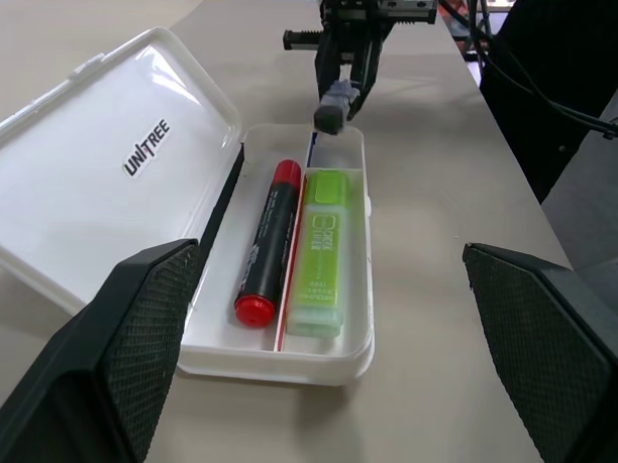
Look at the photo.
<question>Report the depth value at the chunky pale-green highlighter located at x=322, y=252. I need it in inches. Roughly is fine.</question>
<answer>7 in</answer>
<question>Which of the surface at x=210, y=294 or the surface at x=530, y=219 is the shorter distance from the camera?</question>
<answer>the surface at x=210, y=294</answer>
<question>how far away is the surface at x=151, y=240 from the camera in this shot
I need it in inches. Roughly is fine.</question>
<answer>7 in</answer>
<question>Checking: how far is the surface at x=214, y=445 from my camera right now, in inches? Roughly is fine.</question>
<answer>5 in</answer>
